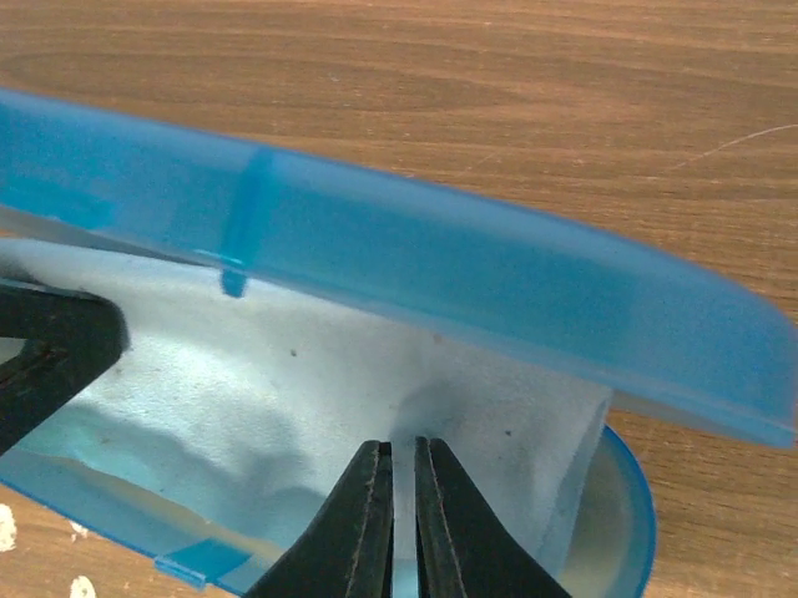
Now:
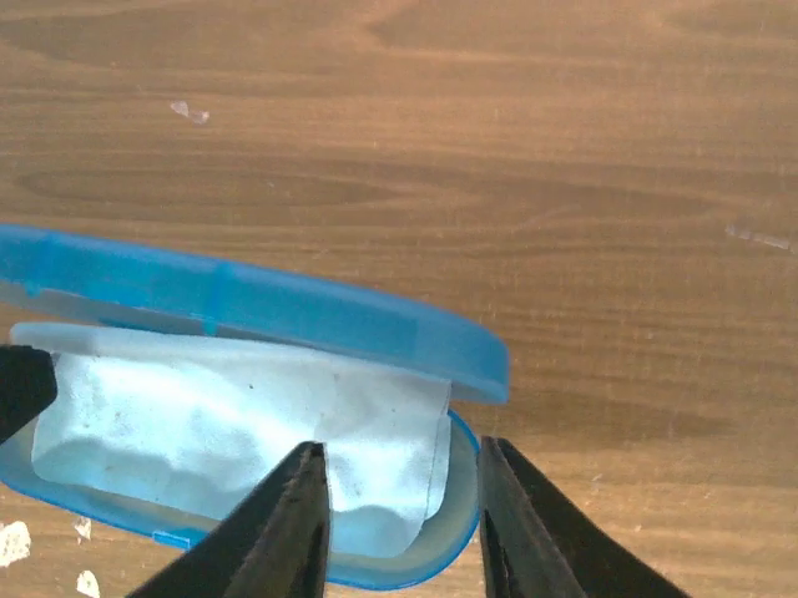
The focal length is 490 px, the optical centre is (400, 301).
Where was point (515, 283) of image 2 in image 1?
[693, 239]
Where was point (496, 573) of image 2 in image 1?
on the gripper
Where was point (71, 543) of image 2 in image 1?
[64, 540]
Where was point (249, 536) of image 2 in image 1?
on the gripper
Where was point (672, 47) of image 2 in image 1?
out of view
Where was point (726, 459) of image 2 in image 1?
out of view
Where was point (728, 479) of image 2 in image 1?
out of view
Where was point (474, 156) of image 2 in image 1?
[639, 44]
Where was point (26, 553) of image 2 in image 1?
[11, 545]
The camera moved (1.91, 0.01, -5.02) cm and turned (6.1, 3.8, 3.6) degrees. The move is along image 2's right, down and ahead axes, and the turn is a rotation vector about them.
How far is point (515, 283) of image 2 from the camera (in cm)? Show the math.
Match in image 1: (693, 239)
Lens distortion: small
With the camera's turn undone = (693, 239) rotated by (-6.1, -3.8, -3.6) degrees = (645, 276)
Shift in x = 645 - 515 = 130 px
Pixels from centre = 645 - 400 = 245 px
Depth = (focal length × move right - pixels from centre × move ahead) / shift = (490 × 1.91 - 245 × (-5.02)) / 130 = (935.9 - (-1229.9)) / 130 = 2165.8 / 130 = 16.7 cm
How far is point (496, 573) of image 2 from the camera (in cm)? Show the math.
Match in image 1: it moves with the camera, so can't triangulate
Depth by eye ≈ 8.4 cm
